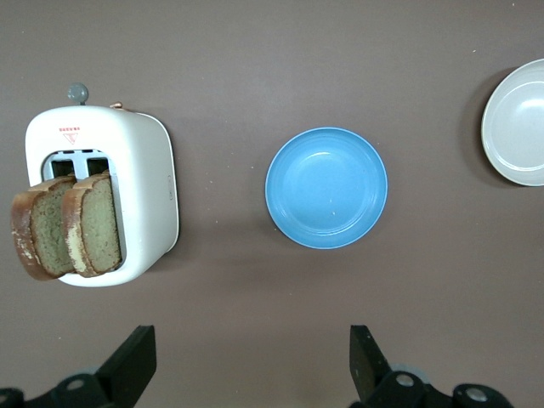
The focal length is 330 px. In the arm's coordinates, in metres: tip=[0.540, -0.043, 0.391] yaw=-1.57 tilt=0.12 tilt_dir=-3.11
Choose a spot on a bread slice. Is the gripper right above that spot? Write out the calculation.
Bread slice: pixel (36, 217)
Spot straight below the gripper: (267, 198)
Gap right in the image ≈ -0.229 m
Gap up in the image ≈ 0.022 m (measured parallel to the ground, though from here the point appears below the landing spot)
Image right, in the arm's axes = (cos(yaw), sin(yaw)) = (cos(-1.57), sin(-1.57)) = (0.001, -1.000)
Image up, in the arm's axes = (-sin(yaw), cos(yaw)) = (1.000, 0.001)
Move = gap right * image right + gap up * image up = -0.229 * (0.001, -1.000) + 0.022 * (1.000, 0.001) = (0.022, 0.229) m
New position = tip + move = (0.540, -0.043) + (0.022, 0.229) = (0.562, 0.186) m
Length of the move = sqrt(0.022^2 + 0.229^2) = 0.230 m
Lined up (within 0.02 m)? 0.230 >= 0.02, so no
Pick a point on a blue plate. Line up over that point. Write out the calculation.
Blue plate: pixel (325, 191)
Spot straight below the gripper: (267, 198)
Gap right in the image ≈ 0.098 m
Gap up in the image ≈ 0.006 m
Image right, in the arm's axes = (cos(yaw), sin(yaw)) = (cos(-1.57), sin(-1.57)) = (0.001, -1.000)
Image up, in the arm's axes = (-sin(yaw), cos(yaw)) = (1.000, 0.001)
Move = gap right * image right + gap up * image up = 0.098 * (0.001, -1.000) + 0.006 * (1.000, 0.001) = (0.006, -0.098) m
New position = tip + move = (0.540, -0.043) + (0.006, -0.098) = (0.546, -0.141) m
Length of the move = sqrt(0.006^2 + (-0.098)^2) = 0.098 m
Already lined up (within 0.02 m)? 0.098 >= 0.02, so no
